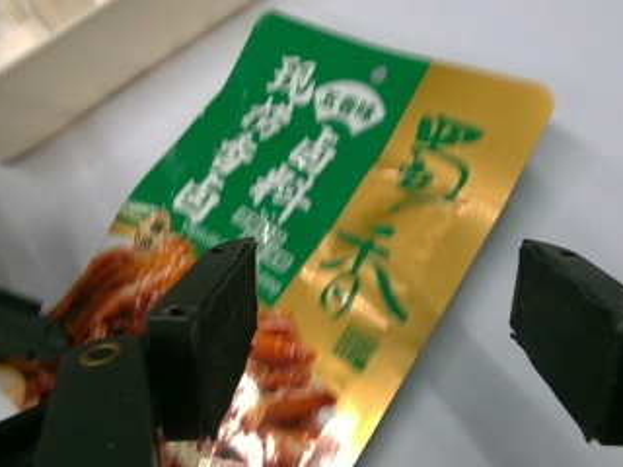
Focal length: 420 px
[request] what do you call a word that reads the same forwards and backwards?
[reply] it's called a palindrome.
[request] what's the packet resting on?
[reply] it's lying on a plain, pale surface.
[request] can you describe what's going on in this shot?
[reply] a shiny green and gold packet with chinese writing and pictures of food lies on a pale surface. black gripper fingers reach in from the left and right sides, and part of a pale, cream-coloured edge shows in the top left corner.
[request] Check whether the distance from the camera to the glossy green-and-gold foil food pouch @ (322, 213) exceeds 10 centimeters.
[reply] Yes
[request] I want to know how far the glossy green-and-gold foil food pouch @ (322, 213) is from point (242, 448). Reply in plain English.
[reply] As the crow flies, the glossy green-and-gold foil food pouch @ (322, 213) to point (242, 448) is 9.9 centimeters.
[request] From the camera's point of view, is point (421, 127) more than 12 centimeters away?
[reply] Yes
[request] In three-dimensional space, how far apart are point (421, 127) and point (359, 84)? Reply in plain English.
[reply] Point (421, 127) and point (359, 84) sit about 4.1 centimeters from each other.
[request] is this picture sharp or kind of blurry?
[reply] kind of blurry and soft
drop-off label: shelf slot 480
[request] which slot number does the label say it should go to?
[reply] it should go to slot 480.
